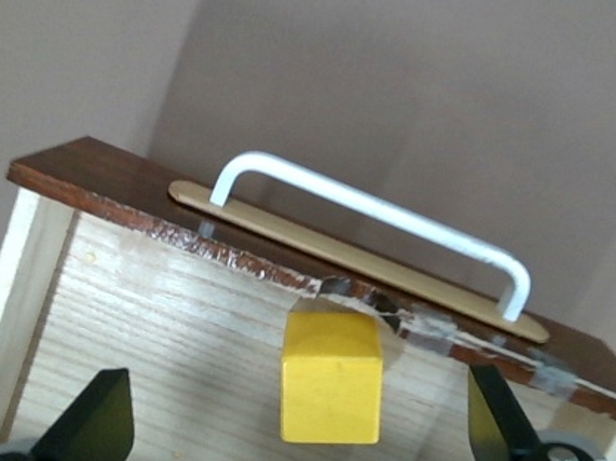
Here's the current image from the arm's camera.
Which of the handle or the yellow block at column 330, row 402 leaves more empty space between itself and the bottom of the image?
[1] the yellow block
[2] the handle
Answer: [2] the handle
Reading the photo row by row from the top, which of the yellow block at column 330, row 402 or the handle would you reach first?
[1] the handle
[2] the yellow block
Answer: [1] the handle
